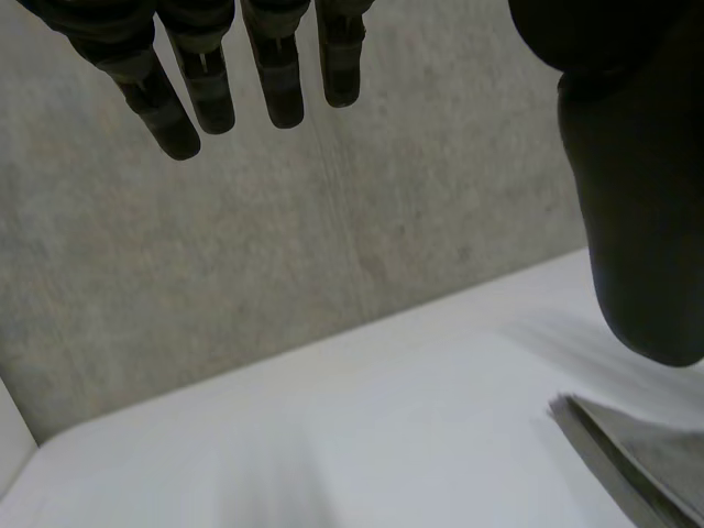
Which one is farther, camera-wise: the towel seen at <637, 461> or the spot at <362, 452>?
the spot at <362, 452>
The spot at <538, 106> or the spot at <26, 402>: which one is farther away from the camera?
the spot at <538, 106>
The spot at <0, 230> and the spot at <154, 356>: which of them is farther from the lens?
the spot at <154, 356>
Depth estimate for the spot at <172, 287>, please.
about 26.7 inches
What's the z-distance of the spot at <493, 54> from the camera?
about 29.4 inches
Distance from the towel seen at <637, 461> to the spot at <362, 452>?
about 10.3 inches
